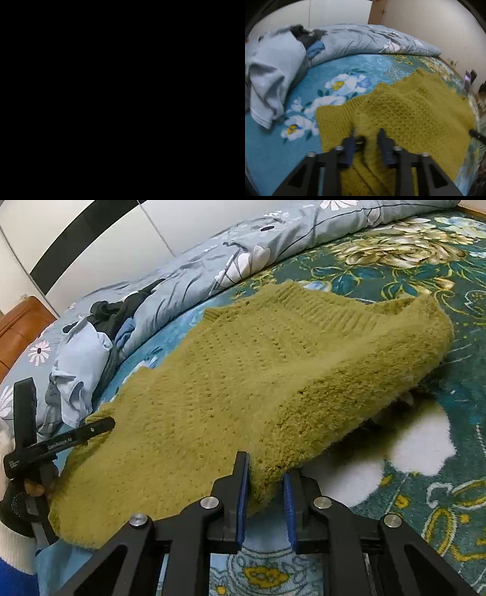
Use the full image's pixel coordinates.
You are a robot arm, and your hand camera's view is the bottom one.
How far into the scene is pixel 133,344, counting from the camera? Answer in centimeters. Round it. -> 48 cm
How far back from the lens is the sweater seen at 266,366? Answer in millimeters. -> 185 mm
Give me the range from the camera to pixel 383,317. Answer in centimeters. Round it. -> 15 cm
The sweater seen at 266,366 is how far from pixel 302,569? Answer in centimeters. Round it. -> 15 cm
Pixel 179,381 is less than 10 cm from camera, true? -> No
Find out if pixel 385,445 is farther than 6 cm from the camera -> Yes
